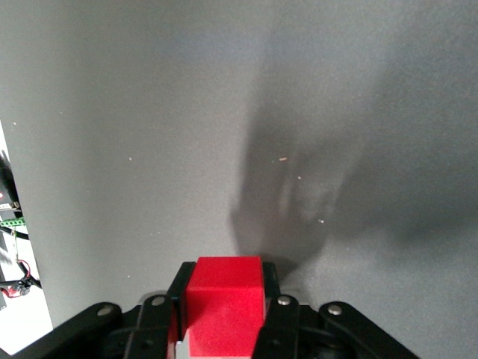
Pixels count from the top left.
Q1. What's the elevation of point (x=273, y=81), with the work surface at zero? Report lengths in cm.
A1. roughly 0.0 cm

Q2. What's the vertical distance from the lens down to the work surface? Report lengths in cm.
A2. roughly 13.2 cm

